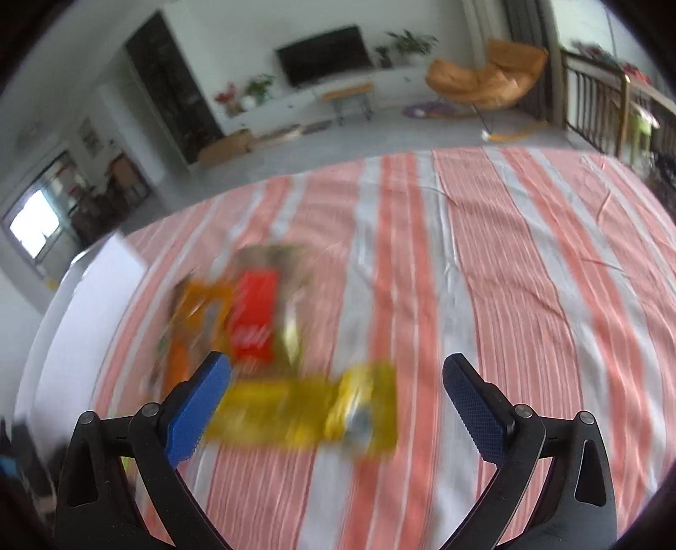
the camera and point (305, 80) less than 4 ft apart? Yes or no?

no

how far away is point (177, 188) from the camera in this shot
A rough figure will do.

It's about 9 ft away.

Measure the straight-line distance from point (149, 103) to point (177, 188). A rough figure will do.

The distance is about 4 ft.

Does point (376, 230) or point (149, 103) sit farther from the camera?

Point (149, 103), by depth.

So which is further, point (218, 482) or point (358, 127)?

It would be point (358, 127).

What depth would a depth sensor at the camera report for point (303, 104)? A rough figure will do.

Somewhere near 7 ft.

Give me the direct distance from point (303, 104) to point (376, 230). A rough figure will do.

Straight line: 9 ft.

